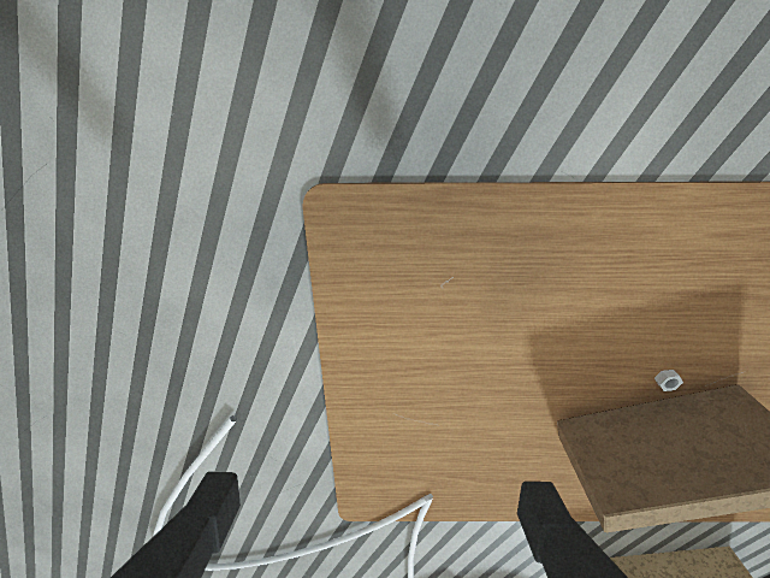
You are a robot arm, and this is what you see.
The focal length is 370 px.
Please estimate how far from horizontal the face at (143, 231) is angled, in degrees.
0 deg.
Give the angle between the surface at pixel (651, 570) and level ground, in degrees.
90 deg.
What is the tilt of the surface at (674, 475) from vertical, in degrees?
0 deg.
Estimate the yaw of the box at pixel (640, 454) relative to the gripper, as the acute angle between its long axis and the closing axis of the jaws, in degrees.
19 deg.
